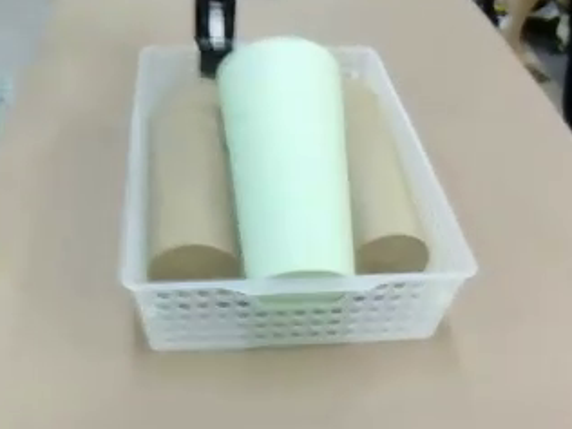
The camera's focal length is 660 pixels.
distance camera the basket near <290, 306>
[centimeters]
Around 38.8 cm.
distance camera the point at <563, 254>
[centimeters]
Around 51.0 cm.
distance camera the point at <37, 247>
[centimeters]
Around 47.6 cm.
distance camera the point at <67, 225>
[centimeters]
Around 49.6 cm.
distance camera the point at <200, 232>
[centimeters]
Around 39.5 cm.
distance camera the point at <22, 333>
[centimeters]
Around 41.4 cm.
